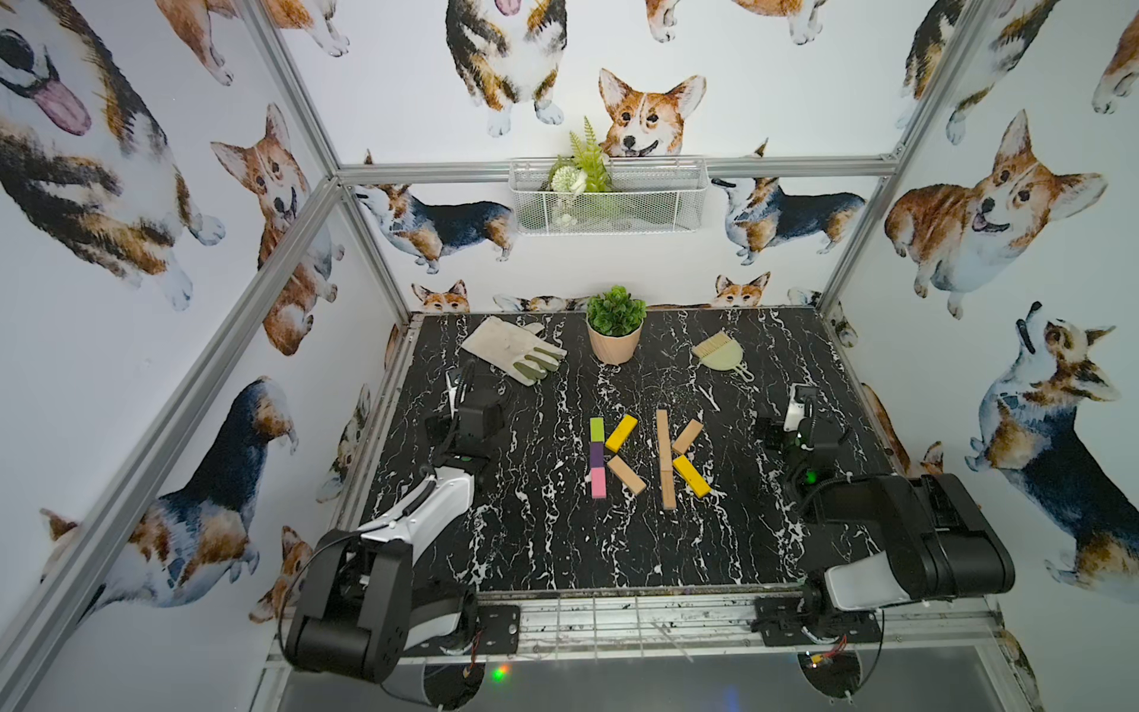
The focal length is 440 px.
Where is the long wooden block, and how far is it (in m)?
(619, 467), 0.934 m
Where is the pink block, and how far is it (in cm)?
(598, 485), 89.3 cm
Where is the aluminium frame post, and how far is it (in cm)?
(296, 95), 80.5 cm
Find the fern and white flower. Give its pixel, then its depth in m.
(584, 169), 0.834 m
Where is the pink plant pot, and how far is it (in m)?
(616, 351), 1.063 m
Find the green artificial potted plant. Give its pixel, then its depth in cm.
(616, 312), 102.8 cm
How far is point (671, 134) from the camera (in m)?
0.914
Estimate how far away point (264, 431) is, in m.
0.725
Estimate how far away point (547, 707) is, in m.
0.695
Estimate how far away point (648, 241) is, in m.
1.118
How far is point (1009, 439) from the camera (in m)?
0.733
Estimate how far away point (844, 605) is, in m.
0.625
